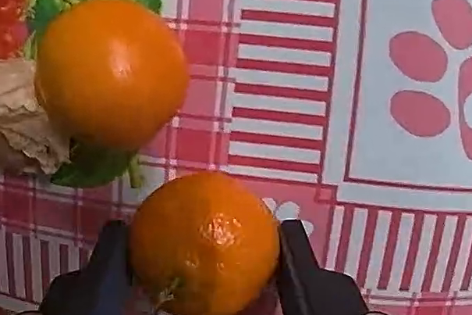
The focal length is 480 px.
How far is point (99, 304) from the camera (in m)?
0.086
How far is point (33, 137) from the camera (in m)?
0.114
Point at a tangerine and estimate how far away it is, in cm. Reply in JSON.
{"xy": [204, 240], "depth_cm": 10.0}
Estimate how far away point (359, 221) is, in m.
0.124
